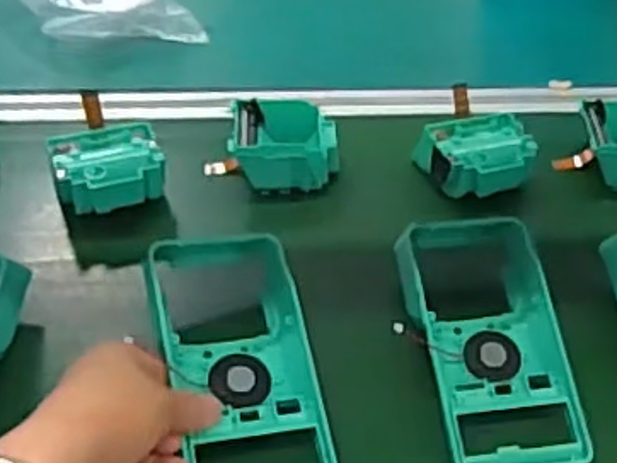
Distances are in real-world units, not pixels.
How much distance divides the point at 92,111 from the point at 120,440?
35.5cm

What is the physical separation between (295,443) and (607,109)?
16.29 inches

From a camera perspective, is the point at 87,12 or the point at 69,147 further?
the point at 87,12

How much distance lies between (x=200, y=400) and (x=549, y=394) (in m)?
0.202

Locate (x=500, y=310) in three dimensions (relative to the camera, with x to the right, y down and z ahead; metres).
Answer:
(0.127, 0.053, 0.620)

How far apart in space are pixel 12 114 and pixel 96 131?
7.4 centimetres

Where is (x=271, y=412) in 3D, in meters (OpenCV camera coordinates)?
(-0.020, 0.102, 0.533)

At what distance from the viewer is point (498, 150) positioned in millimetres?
712

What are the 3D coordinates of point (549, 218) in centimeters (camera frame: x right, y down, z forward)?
(18.9, -1.0, 73.1)

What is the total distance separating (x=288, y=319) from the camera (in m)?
0.571

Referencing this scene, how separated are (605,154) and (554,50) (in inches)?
12.99

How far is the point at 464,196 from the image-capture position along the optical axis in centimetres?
73.1

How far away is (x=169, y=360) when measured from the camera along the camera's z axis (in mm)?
544

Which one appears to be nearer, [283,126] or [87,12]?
[283,126]

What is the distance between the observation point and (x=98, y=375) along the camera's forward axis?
44.9 cm

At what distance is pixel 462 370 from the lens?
55.4 cm

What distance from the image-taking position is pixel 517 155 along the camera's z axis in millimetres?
714

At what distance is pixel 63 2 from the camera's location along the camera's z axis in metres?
0.887

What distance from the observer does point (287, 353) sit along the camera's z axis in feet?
1.842

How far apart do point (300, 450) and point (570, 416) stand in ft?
0.510
